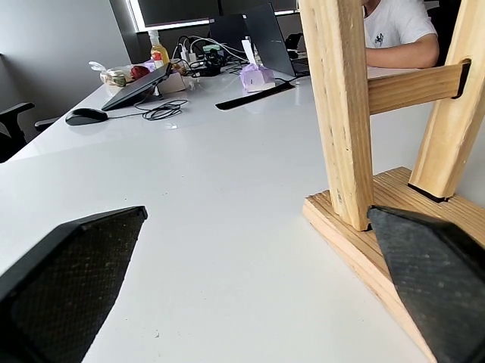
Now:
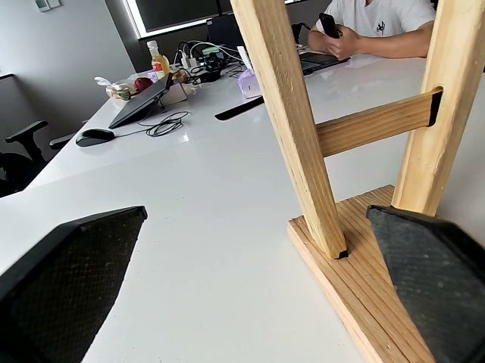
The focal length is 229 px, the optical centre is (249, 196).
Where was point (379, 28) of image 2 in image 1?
[377, 39]
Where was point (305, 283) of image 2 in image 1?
[327, 258]
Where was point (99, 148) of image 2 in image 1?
[90, 128]
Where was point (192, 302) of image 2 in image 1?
[198, 276]
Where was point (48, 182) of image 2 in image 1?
[31, 156]
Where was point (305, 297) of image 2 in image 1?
[328, 272]
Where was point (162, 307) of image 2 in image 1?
[163, 280]
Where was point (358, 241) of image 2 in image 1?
hidden
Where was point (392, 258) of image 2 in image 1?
on the gripper
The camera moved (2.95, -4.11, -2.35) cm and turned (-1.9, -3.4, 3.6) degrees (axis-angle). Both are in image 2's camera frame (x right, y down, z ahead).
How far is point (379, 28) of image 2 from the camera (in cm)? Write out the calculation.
Same point in image 1: (377, 39)
Lens distortion: small
With the camera's turn undone = (377, 39) rotated by (1.9, 3.4, -3.6) degrees = (388, 13)
Shift in y = 13 − 28 = -15 px
Pixels from centre = 13 − 196 = -183 px
Depth = (focal length × move down − pixels from centre × move ahead) ÷ shift = (229 × (-4.11) − (-183) × (-2.35)) ÷ (-15) = (-941.19 − 430.05) ÷ (-15) = -1371.24 ÷ (-15) = 91.4 cm
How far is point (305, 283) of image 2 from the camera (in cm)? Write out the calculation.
Same point in image 1: (327, 258)
Lens distortion: small
With the camera's turn undone = (327, 258) rotated by (1.9, 3.4, -3.6) degrees = (345, 246)
Shift in x = 345 − 305 = 40 px
Pixels from centre = 345 − 249 = 96 px
Depth = (focal length × move right − pixels from centre × move ahead) ÷ shift = (229 × 2.95 − 96 × (-2.35)) ÷ 40 = (675.55 − (-225.6)) ÷ 40 = 901.15 ÷ 40 = 22.5 cm
